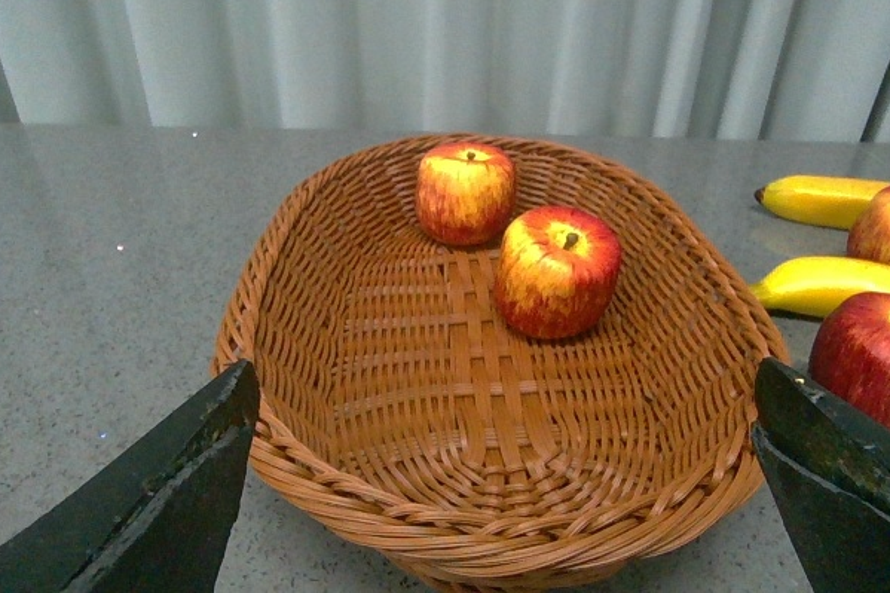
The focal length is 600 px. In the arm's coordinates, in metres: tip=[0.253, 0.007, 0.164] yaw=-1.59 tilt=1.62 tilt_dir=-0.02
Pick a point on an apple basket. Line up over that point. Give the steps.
Apple basket: at (459, 534)
Where the gripper would land: below the image
Gap right in the image ≈ -0.003 m
Gap up in the image ≈ 0.027 m
Image right, in the arm's axes = (cos(yaw), sin(yaw)) = (cos(-1.59), sin(-1.59)) = (-0.019, -1.000)
Image up, in the arm's axes = (-sin(yaw), cos(yaw)) = (1.000, -0.019)
Move = gap right × image right + gap up × image up = -0.003 × (-0.019, -1.000) + 0.027 × (1.000, -0.019) = (0.027, 0.002) m
Target = tip + move = (0.253, 0.007) + (0.027, 0.002) = (0.280, 0.009) m
Distance to move = √(0.027² + 0.002²) = 0.027 m
Already lined up (within 0.02 m)? 0.027 ≥ 0.02, so no
